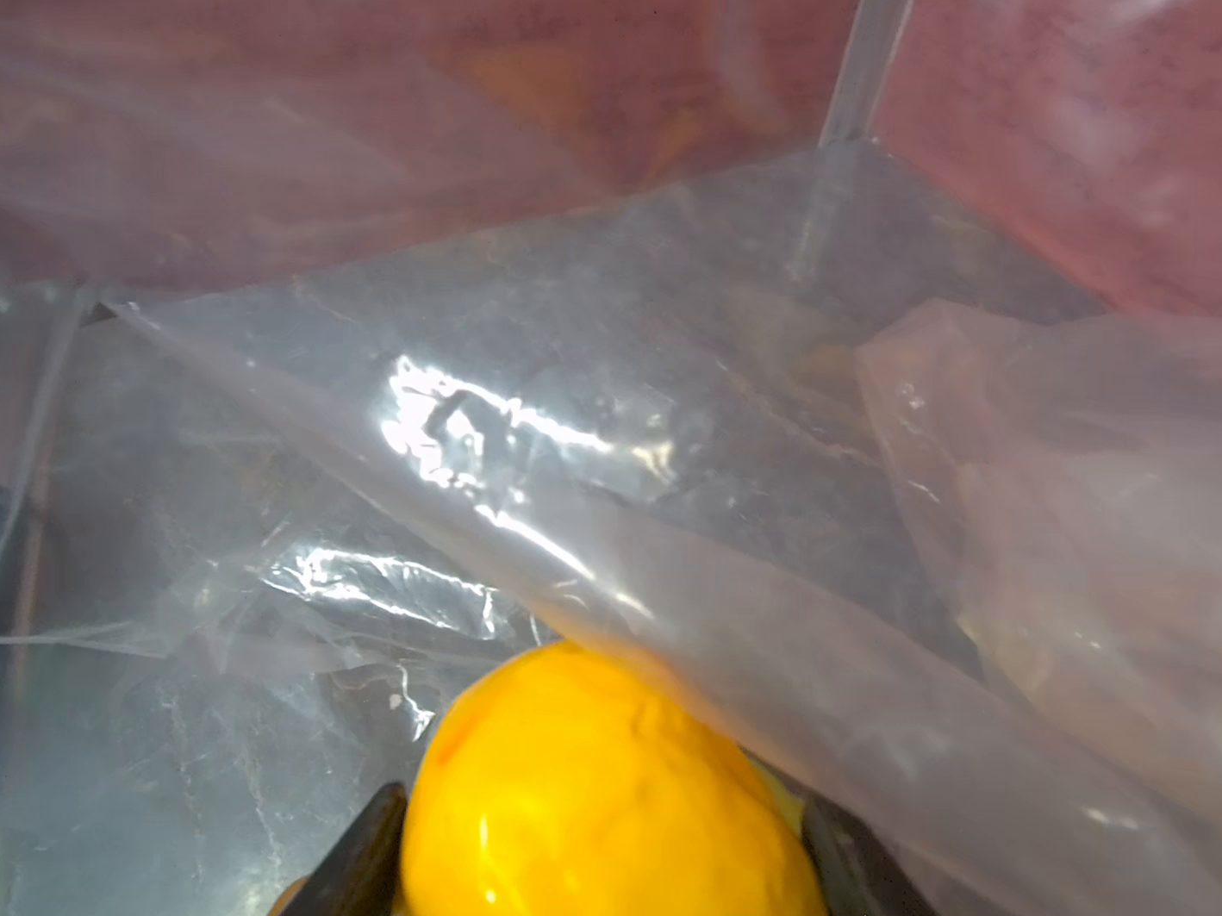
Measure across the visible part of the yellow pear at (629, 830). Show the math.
Actual size ≈ 5.5 cm
Endpoints: (403, 830), (799, 830)
Apparent size = 799 - 403 = 396 px
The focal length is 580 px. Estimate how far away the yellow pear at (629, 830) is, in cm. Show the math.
Distance from the camera = focal length · actual size / apparent size = 580 · 5.5 / 396 = 8.1 cm
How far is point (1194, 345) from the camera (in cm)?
42.3
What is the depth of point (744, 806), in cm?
7.8
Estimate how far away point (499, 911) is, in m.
0.07
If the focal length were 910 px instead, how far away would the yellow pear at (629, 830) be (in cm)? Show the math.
Distance from the camera = focal length · actual size / apparent size = 910 · 5.5 / 396 = 12.6 cm
